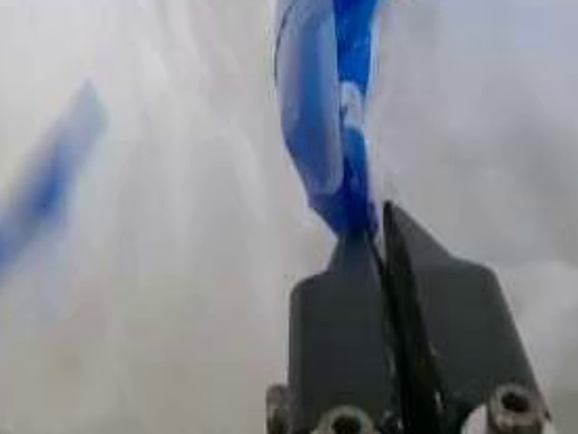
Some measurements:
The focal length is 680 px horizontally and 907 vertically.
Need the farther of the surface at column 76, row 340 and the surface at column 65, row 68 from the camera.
Between the surface at column 76, row 340 and the surface at column 65, row 68, the more distant from the lens is the surface at column 76, row 340.
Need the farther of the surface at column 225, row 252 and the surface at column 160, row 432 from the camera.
Between the surface at column 225, row 252 and the surface at column 160, row 432, the more distant from the lens is the surface at column 160, row 432.
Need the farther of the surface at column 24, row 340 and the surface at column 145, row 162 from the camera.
Between the surface at column 24, row 340 and the surface at column 145, row 162, the more distant from the lens is the surface at column 24, row 340.
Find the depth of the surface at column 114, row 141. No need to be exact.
Looking through the camera, the surface at column 114, row 141 is about 403mm away.
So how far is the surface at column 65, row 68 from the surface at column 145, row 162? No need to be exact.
The surface at column 145, row 162 lies at a distance from the surface at column 65, row 68 of about 62mm.
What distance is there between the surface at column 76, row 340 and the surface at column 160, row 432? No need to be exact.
The Euclidean distance from the surface at column 76, row 340 to the surface at column 160, row 432 measures 82mm.
